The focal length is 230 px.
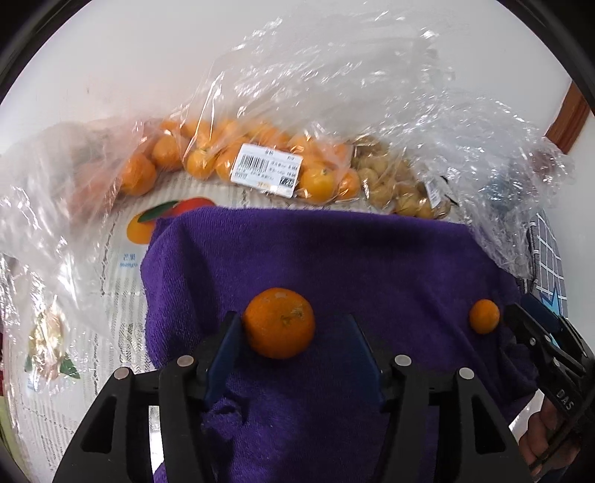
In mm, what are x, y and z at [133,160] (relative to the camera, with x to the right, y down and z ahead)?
(-142, -86, 153)

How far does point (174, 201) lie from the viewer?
0.18m

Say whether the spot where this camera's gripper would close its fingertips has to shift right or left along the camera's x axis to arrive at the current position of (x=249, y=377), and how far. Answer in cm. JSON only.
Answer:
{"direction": "left", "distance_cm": 2.7}

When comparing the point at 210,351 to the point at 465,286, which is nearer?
the point at 210,351

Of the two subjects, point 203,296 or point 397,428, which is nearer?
point 397,428

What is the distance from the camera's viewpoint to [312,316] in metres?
0.13

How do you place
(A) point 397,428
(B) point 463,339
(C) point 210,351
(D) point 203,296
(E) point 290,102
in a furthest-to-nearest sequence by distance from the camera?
(E) point 290,102, (B) point 463,339, (D) point 203,296, (C) point 210,351, (A) point 397,428

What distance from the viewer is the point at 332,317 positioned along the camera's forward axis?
15.3 centimetres

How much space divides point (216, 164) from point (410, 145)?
191mm

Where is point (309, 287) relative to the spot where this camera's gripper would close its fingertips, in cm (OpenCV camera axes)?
(1.2, -1.4, 3.1)

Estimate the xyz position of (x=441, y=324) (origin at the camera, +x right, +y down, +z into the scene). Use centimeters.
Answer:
(12.8, 5.8, 16.3)

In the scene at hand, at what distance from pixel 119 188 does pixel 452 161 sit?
0.31m

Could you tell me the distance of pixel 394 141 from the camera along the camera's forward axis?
0.20m

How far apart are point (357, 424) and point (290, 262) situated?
12.5 centimetres

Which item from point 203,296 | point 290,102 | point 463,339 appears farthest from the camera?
point 290,102

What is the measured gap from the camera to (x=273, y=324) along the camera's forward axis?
0.12m

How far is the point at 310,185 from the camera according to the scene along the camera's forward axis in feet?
0.61

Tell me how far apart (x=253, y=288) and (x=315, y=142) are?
5.60 inches

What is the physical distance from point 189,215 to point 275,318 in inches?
3.28

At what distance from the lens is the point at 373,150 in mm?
208

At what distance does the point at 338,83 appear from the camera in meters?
0.17

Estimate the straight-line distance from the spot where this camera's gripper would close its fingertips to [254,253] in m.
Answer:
0.05

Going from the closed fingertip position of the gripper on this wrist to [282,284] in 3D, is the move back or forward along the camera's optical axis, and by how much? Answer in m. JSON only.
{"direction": "forward", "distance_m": 0.028}

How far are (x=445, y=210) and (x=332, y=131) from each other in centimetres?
14.4

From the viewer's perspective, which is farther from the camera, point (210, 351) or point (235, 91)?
point (235, 91)

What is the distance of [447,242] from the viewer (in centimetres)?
18.6

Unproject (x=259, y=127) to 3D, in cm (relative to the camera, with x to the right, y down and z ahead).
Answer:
(-3.2, -11.9, 18.4)
